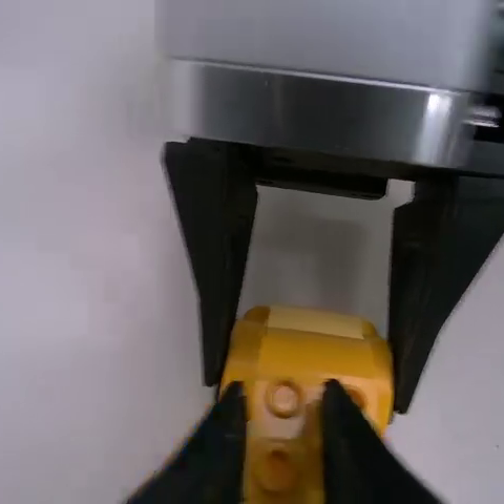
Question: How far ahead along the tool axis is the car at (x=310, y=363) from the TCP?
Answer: 1.6 cm

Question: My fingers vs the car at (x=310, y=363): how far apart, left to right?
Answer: 0.7 cm to the right

